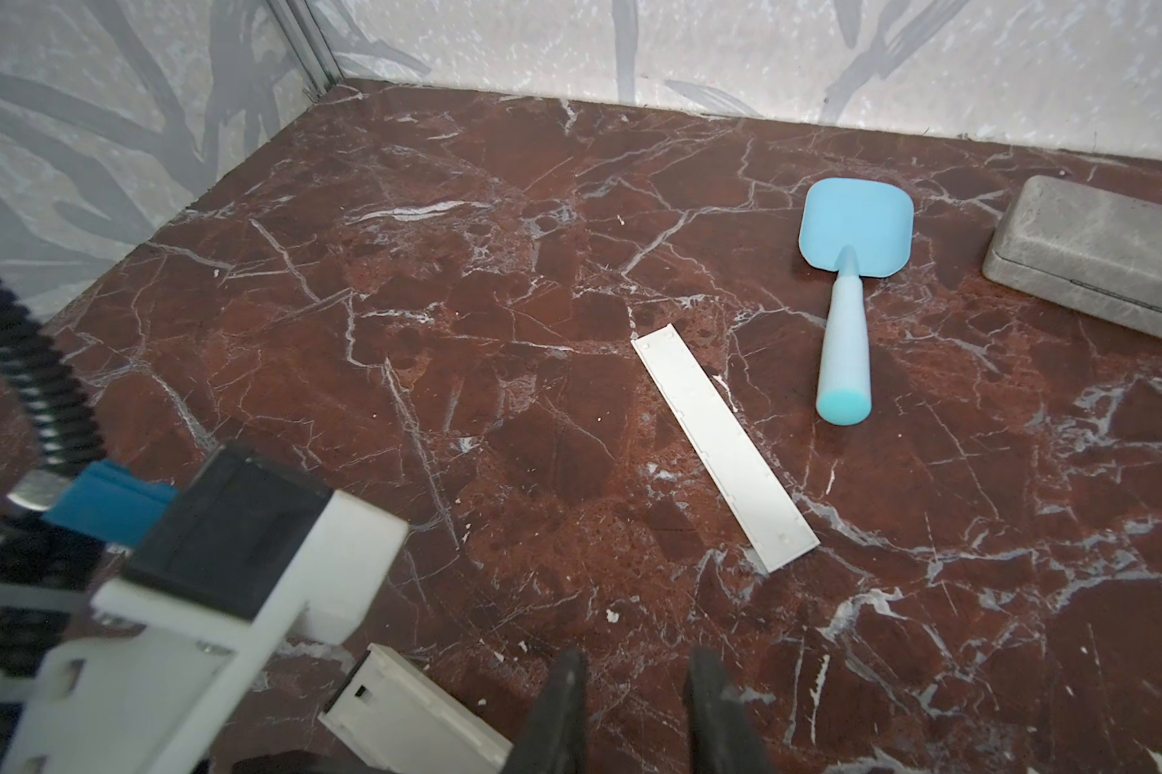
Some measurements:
Operator: Moving the grey block at column 1058, row 237 only sideways to close the gap with the long white cover strip at column 766, row 512, does it go right or left? Return JSON.
Robot: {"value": "left"}
Operator: In normalised coordinates running from -1 at the right edge to +1 at the left edge, is the long white cover strip at column 766, row 512's horizontal coordinate negative or positive? Return JSON.
Robot: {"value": "negative"}
Operator: Using top-left origin pixel coordinates, which of the blue spatula at column 856, row 228 or the long white cover strip at column 766, row 512 has the maximum vertical coordinate? Return JSON.
Robot: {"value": "the long white cover strip"}
Operator: If the arm adds an item to the left end of the row formed by the grey block at column 1058, row 237 and the blue spatula at column 856, row 228, which one does it go next to, the blue spatula at column 856, row 228 or the grey block at column 1058, row 237? Return JSON.
Robot: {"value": "the blue spatula"}
Operator: In a Cartesian frame with y pointing up over the image, would subtracting the y of the long white cover strip at column 766, row 512 from the y of the blue spatula at column 856, row 228 give a positive or negative number? Return JSON.
Robot: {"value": "positive"}
